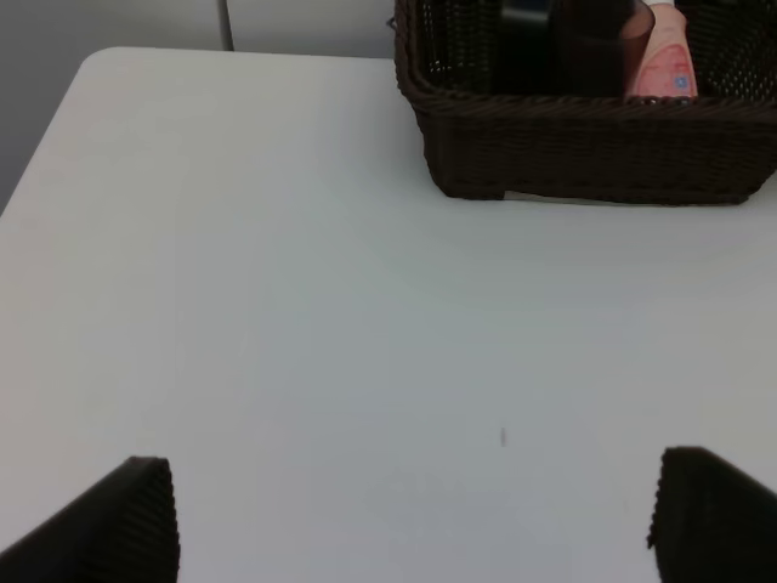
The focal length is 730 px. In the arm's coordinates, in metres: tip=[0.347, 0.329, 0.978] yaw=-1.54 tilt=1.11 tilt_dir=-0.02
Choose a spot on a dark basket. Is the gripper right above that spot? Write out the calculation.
Dark basket: pixel (705, 151)
Where the gripper would land: below the image
Error right in the image ≈ 0.222 m
Error up in the image ≈ 0.328 m
Image right, in the arm's axes = (cos(yaw), sin(yaw)) = (cos(-1.54), sin(-1.54)) = (0.031, -1.000)
Image up, in the arm's axes = (-sin(yaw), cos(yaw)) = (1.000, 0.031)
Move = error right · image right + error up · image up = 0.222 · (0.031, -1.000) + 0.328 · (1.000, 0.031) = (0.335, -0.212) m
New position = tip + move = (0.347, 0.329) + (0.335, -0.212) = (0.682, 0.117) m
Length of the move = √(0.335² + (-0.212)²) = 0.396 m
Lined up (within 0.02 m)? 0.396 ≥ 0.02, so no
